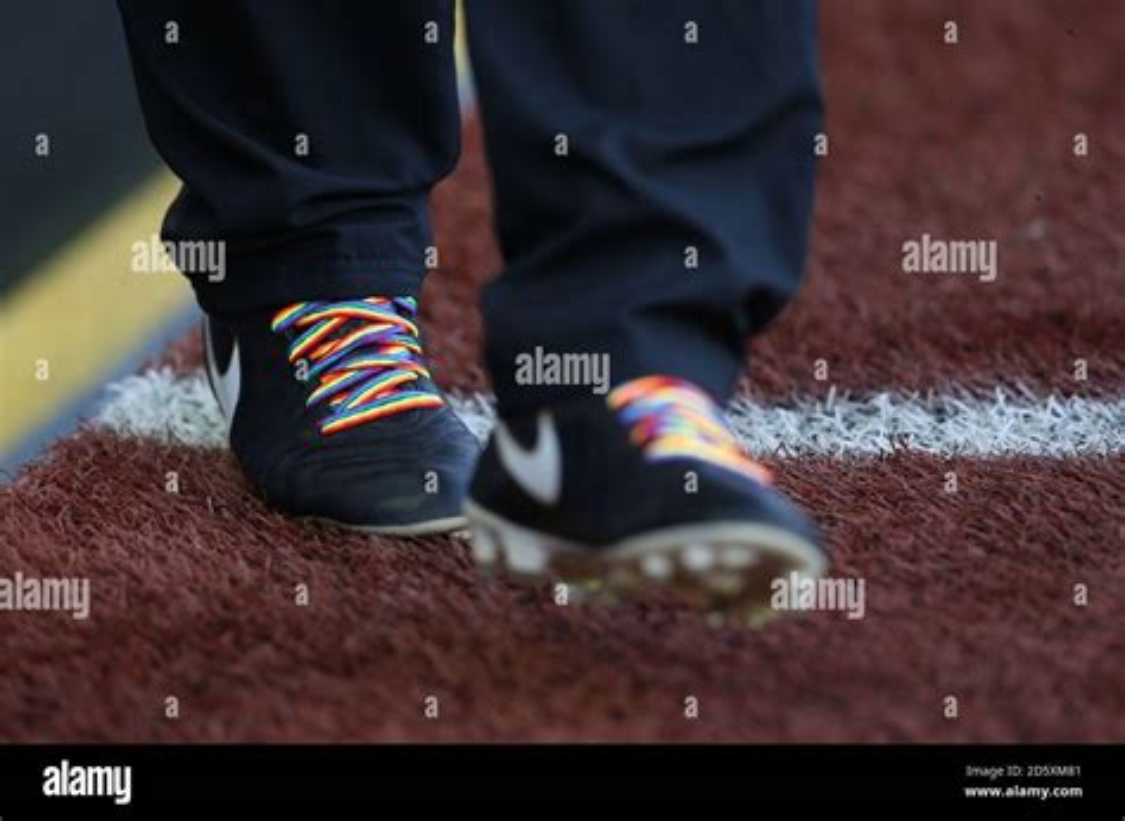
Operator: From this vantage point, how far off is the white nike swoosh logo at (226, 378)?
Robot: 1.58m
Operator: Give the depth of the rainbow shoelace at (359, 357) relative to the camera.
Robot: 1.51m
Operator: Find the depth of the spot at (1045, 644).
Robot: 1.32m
